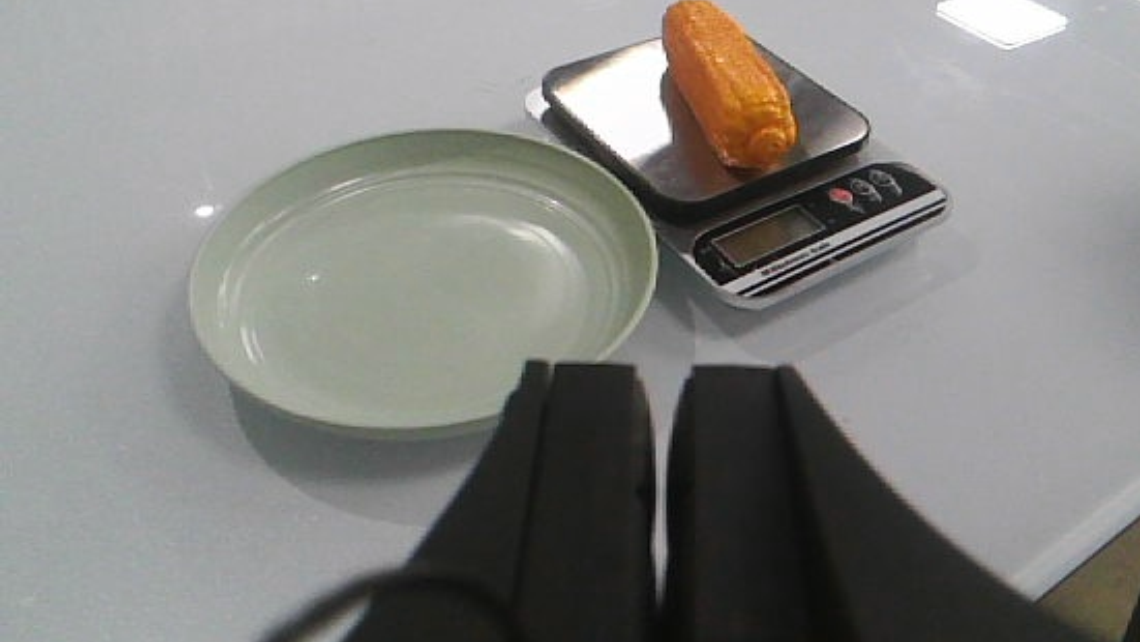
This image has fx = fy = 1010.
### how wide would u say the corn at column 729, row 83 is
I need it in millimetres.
44 mm

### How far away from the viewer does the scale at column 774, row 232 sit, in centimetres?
48 cm

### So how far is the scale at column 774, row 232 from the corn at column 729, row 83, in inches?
3 in

